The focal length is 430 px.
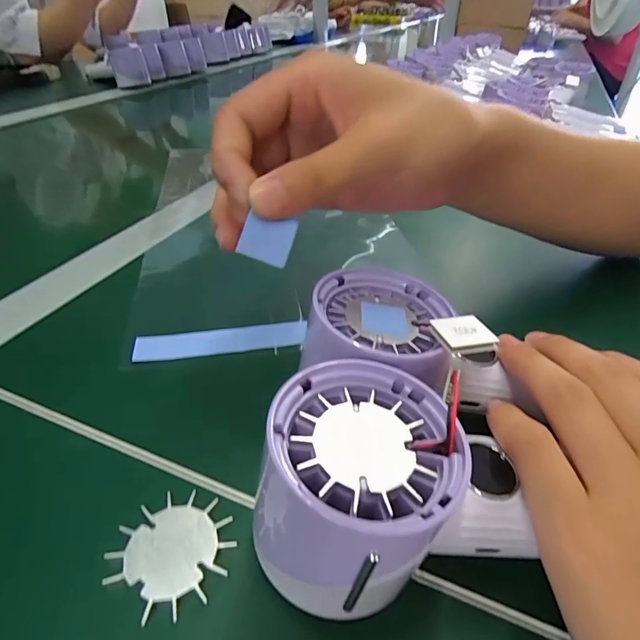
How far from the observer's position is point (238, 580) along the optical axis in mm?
156

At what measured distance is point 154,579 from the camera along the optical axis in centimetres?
15.5

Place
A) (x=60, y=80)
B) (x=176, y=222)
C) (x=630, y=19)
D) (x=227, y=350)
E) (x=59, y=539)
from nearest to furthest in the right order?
(x=227, y=350), (x=176, y=222), (x=59, y=539), (x=60, y=80), (x=630, y=19)

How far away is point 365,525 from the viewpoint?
11.8 cm

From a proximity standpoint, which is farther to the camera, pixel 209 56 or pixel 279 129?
pixel 209 56

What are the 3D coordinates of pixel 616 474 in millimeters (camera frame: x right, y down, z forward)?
(89, 46, 129)

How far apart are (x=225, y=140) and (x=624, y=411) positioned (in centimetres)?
17.2

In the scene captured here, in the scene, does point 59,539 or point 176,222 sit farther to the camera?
point 59,539

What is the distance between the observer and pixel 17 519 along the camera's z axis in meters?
0.52

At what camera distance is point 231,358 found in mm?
250

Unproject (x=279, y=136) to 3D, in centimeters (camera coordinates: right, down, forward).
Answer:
(-1.7, -7.9, 18.5)

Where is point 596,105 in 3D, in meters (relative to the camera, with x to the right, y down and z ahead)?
(0.471, -0.366, 0.723)

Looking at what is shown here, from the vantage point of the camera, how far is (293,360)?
25.0 cm

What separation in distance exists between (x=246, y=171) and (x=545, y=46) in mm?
1758

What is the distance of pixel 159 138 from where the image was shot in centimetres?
103.1

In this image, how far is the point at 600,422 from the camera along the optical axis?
140 millimetres

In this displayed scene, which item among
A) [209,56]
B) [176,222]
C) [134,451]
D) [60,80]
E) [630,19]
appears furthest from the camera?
[630,19]

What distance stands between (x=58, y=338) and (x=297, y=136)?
20.0 centimetres

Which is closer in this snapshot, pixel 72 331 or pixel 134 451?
pixel 134 451

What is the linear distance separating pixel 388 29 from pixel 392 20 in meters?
0.11

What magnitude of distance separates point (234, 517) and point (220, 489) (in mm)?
16

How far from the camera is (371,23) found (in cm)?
211.9

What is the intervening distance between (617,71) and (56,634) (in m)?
2.25
